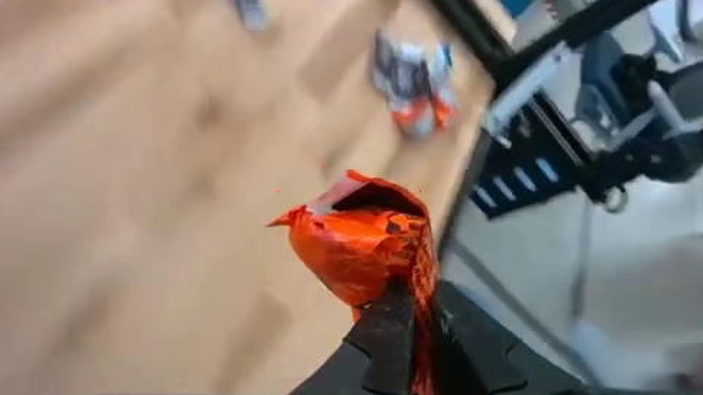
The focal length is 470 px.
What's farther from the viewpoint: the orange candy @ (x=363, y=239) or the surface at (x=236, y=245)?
The surface at (x=236, y=245).
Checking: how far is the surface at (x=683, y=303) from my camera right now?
326.0 cm.
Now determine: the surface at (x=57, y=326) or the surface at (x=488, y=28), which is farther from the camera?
The surface at (x=488, y=28).
